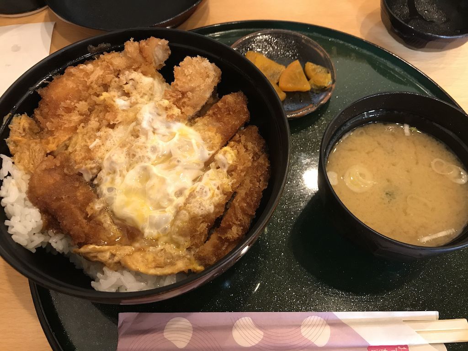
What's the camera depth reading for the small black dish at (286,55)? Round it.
About 34 cm.
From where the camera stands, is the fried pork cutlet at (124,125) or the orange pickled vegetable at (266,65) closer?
The fried pork cutlet.
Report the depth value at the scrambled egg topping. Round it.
About 25 cm.
